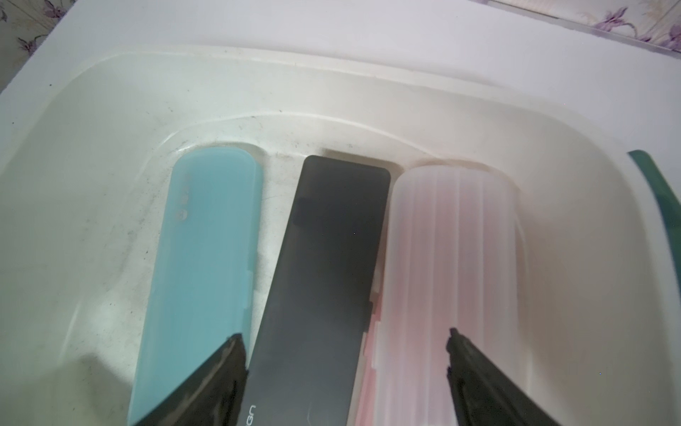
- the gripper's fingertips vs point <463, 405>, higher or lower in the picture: Higher.
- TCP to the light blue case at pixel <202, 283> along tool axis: 0.07 meters.
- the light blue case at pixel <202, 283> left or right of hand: Left.
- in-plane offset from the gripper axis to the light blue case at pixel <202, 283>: 0.10 meters to the left; 0.04 meters down.
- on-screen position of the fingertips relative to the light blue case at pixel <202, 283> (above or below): Below.
